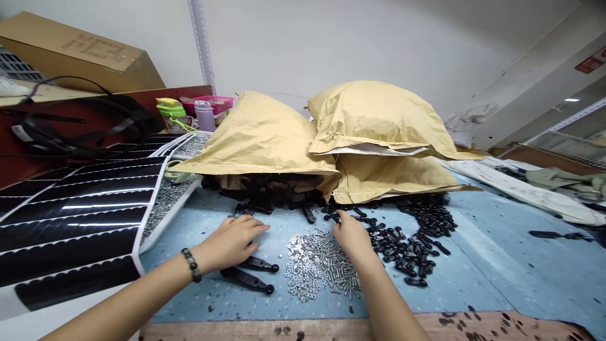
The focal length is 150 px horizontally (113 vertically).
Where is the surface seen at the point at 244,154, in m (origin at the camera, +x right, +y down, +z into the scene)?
(-0.131, -0.053, 0.360)

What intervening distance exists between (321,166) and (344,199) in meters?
0.170

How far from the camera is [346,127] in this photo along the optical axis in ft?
1.509

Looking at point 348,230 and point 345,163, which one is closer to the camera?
point 348,230

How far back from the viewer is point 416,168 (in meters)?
0.554

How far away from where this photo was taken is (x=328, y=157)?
449 millimetres

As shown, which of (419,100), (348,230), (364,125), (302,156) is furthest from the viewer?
(419,100)

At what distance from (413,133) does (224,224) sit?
61.3cm

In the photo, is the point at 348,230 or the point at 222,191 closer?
the point at 348,230

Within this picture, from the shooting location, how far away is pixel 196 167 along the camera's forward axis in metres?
0.328

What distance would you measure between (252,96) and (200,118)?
0.294 m

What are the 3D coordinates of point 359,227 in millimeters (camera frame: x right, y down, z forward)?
(134, 167, 330)

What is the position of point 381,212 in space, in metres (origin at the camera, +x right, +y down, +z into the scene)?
(0.272, 0.182, 0.493)

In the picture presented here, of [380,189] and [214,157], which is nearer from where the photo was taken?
[214,157]

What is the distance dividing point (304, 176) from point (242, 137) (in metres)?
0.276

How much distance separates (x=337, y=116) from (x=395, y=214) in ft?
1.509

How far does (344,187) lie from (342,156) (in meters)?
0.174

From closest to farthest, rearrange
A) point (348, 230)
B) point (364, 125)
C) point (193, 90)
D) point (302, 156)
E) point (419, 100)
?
point (348, 230) < point (302, 156) < point (364, 125) < point (419, 100) < point (193, 90)

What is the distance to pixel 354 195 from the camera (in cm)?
47.0

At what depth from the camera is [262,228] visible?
300mm

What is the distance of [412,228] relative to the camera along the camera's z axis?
0.457 metres

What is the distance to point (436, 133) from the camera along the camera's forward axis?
49.2 cm

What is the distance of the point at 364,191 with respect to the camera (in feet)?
1.616
